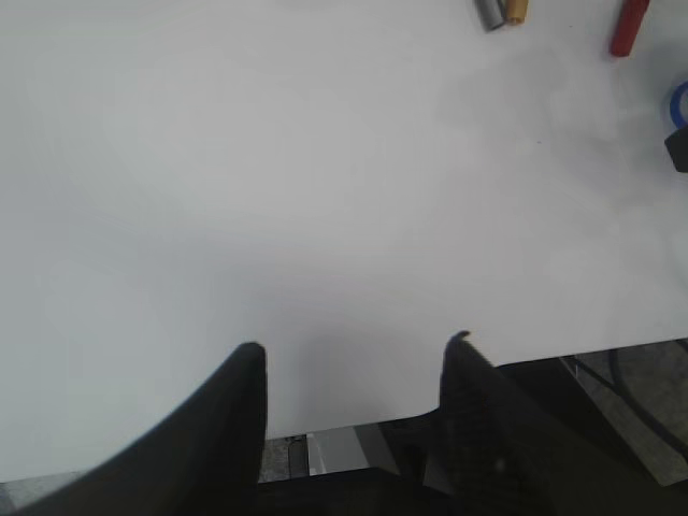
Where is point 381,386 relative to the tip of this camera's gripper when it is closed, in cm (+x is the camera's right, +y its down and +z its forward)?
(2.1, 5.9, 21.2)

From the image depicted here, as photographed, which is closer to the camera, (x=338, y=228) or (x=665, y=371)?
(x=338, y=228)

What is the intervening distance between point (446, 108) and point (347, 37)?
2.89 inches

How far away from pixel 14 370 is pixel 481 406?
300 millimetres

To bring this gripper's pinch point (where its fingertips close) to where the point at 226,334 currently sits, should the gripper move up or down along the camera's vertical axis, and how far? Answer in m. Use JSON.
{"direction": "down", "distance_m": 0.024}

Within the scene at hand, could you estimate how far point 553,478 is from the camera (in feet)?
0.225

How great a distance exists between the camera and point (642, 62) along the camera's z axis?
1.133 feet

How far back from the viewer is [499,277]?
339 mm

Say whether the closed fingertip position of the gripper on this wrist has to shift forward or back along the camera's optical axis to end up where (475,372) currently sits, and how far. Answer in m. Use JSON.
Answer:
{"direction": "back", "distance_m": 0.020}

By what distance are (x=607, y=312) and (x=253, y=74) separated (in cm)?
27.2

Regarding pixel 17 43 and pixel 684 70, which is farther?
pixel 684 70

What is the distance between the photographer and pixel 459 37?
32.6 centimetres

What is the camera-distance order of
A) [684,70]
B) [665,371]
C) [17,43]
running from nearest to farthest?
[17,43], [684,70], [665,371]

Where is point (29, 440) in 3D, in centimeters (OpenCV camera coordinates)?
(-17.9, 11.4, 30.4)

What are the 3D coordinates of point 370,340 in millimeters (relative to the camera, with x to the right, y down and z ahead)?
(16, 62, 329)

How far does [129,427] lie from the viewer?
312mm

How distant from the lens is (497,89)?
33.2 centimetres

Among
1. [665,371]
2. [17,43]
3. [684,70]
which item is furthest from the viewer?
[665,371]

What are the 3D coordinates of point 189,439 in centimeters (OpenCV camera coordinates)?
(-2.3, 3.0, 7.9)

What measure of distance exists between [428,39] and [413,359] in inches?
7.79

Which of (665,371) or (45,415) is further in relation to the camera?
(665,371)

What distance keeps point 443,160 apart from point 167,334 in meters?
0.197

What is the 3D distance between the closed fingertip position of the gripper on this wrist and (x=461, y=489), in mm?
31

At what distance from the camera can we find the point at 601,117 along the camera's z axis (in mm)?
343

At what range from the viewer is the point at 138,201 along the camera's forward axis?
30.4 cm

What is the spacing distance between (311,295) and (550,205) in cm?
16.4

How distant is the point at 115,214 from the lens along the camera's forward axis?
0.303 meters
